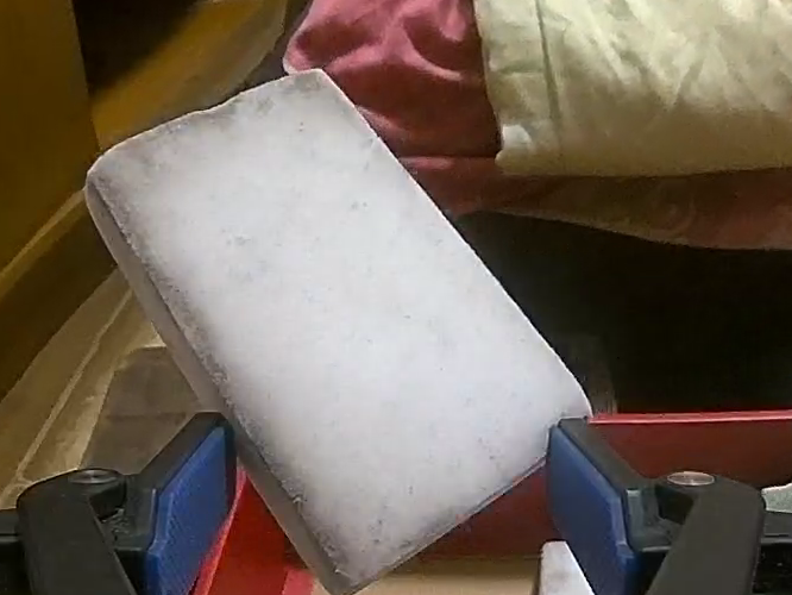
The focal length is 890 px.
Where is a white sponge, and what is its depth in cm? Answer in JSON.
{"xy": [388, 393], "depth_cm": 14.6}
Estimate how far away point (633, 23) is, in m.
0.401
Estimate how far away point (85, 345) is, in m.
0.882
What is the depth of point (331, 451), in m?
0.138
